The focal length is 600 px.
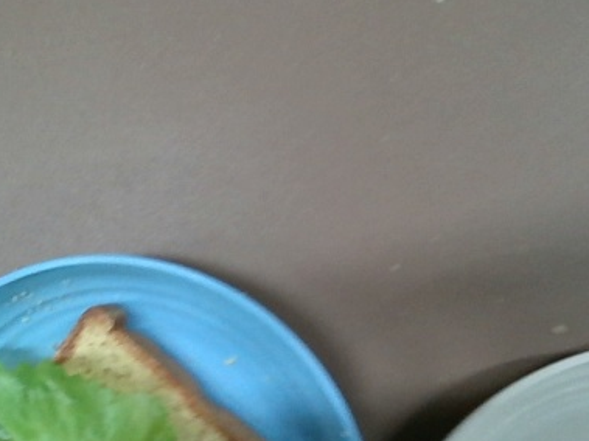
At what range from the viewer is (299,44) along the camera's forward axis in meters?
0.241

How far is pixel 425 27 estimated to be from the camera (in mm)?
240

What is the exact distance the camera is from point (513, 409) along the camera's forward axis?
0.697 ft

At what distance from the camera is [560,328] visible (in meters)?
0.234

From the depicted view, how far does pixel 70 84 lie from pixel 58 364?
0.113 metres

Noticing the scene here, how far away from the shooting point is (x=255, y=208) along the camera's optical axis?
24.0 cm

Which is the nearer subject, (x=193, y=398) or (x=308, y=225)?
(x=193, y=398)

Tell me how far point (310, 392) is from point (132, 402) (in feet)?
0.215

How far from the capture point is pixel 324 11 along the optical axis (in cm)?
24.1

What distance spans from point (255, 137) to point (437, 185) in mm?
73

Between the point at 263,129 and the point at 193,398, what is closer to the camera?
the point at 193,398

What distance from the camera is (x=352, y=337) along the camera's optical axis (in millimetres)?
237

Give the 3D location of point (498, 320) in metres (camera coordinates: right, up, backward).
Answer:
(0.078, -0.039, -0.235)

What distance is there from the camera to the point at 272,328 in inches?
8.39

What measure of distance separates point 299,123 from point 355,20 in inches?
1.75

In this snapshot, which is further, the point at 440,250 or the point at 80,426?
the point at 440,250

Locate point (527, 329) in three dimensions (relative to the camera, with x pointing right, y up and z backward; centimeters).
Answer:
(8.9, -4.2, -23.4)

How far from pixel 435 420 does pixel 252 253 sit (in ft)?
0.318

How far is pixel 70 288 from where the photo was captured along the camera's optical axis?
8.59 inches

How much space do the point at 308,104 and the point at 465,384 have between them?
0.409ft

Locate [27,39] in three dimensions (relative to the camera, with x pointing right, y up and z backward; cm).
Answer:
(-11.0, 7.5, -24.5)
